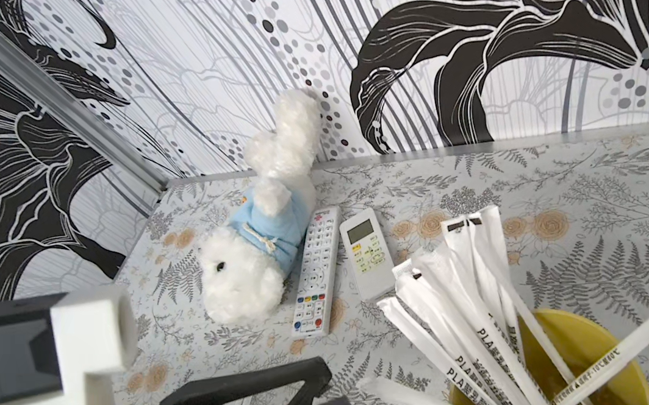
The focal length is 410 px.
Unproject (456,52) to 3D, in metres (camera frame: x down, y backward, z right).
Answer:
(-0.170, -0.504, 0.165)

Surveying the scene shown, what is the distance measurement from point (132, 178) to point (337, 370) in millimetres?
658

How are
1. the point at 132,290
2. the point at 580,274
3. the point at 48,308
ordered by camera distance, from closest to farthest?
the point at 48,308, the point at 580,274, the point at 132,290

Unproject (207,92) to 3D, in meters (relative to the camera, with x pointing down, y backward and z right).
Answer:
(-0.157, -0.718, -0.175)

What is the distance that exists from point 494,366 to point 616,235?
0.262m

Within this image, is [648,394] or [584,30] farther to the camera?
[584,30]

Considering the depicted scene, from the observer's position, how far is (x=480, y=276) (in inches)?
9.17

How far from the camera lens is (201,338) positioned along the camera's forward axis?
0.616m

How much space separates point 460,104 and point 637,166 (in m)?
0.232

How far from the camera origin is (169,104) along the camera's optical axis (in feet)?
2.545

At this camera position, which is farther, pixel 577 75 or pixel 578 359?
pixel 577 75

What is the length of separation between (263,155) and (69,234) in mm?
422

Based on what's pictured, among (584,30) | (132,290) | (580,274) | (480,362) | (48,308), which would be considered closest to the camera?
(48,308)

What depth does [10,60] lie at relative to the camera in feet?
2.580

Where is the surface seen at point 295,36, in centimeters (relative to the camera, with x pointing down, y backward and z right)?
(-19.8, -57.7, -3.0)

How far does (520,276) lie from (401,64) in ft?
0.970

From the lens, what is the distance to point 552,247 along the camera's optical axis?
0.415 meters

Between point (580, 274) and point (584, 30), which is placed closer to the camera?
point (580, 274)

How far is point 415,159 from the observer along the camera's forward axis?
0.607 metres

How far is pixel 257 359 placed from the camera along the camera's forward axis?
543 mm

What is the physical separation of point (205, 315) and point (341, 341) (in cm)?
24.5

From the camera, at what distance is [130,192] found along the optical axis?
94.7 centimetres

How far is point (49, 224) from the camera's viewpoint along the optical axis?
82.4 cm
